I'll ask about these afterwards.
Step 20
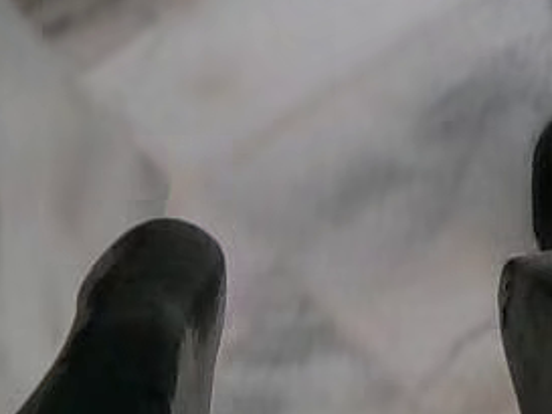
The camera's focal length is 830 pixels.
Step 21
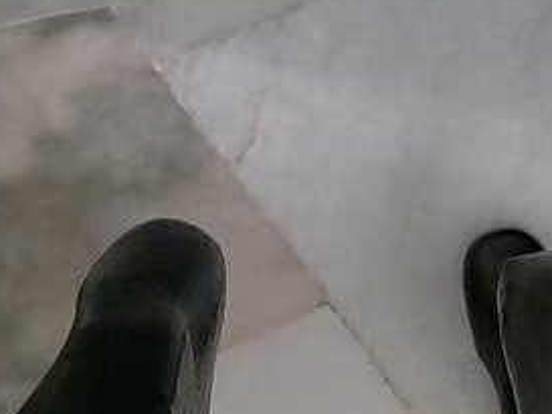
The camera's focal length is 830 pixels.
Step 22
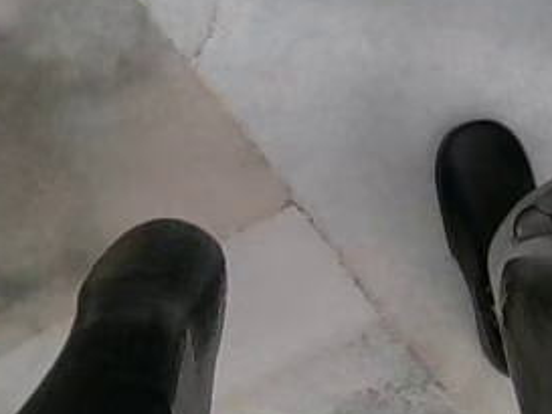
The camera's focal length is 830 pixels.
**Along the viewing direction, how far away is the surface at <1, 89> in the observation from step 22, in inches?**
About 25.1in

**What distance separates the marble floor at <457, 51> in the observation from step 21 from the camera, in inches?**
About 24.2in

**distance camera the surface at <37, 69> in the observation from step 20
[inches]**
About 26.0in

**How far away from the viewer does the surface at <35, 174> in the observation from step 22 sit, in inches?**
About 25.4in

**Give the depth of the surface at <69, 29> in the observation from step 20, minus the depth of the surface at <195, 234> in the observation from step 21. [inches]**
21.7in

